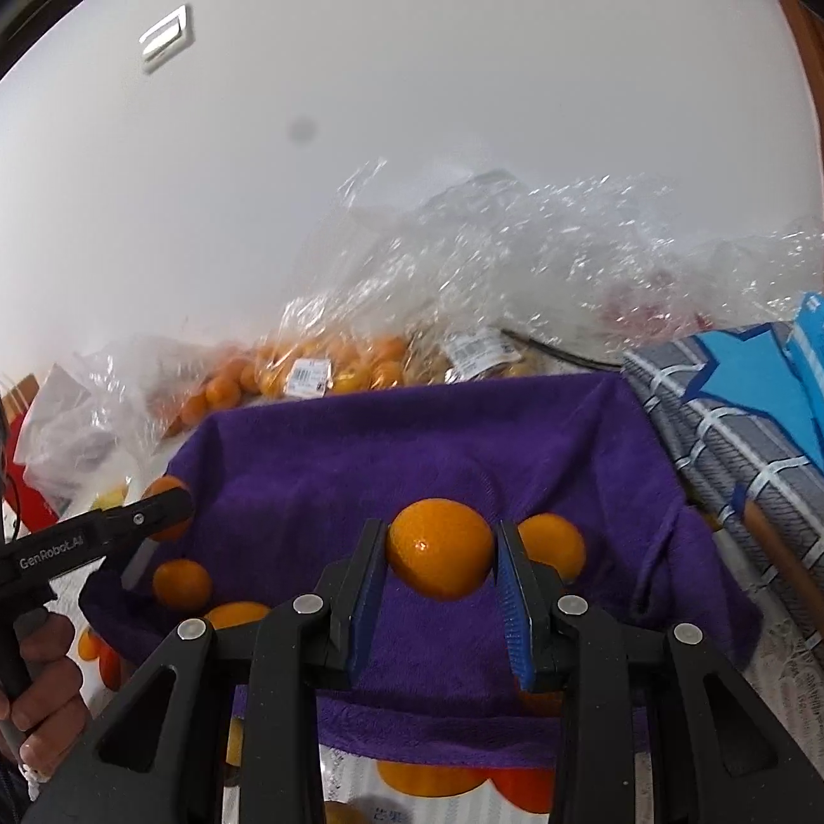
Query: Which is closer to the camera if you compare the orange seen at (438, 539) and the purple towel seen at (286, 482)?
Result: the orange
Query: Is the orange seen at (438, 539) more than 7.6cm in width? Answer yes or no.
Result: no
